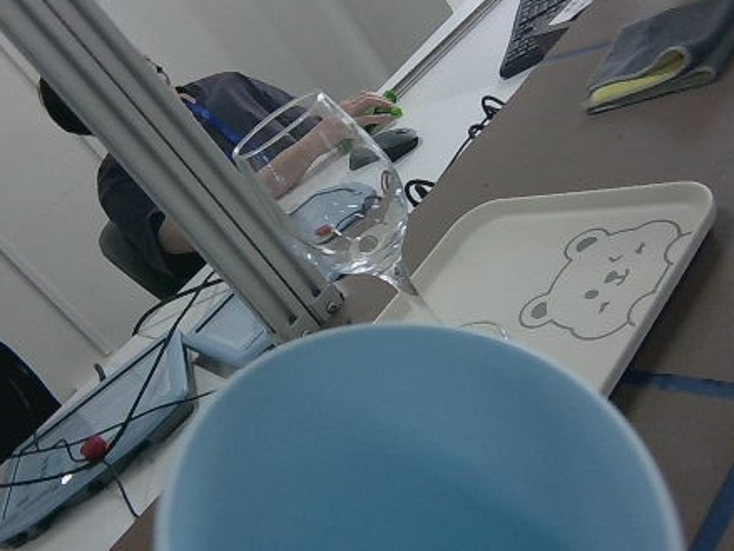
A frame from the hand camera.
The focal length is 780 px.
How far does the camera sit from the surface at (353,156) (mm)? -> 424 millimetres.
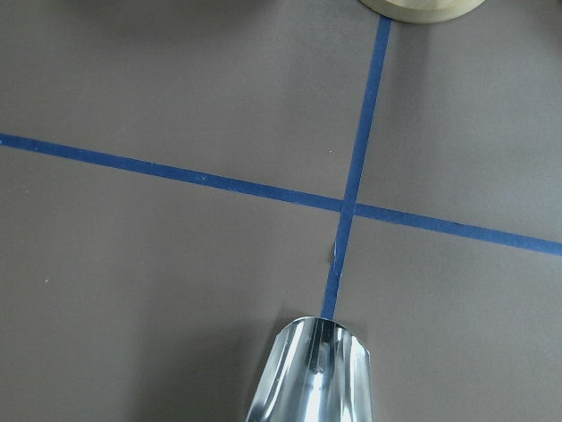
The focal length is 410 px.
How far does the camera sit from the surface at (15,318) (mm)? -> 330 millimetres.
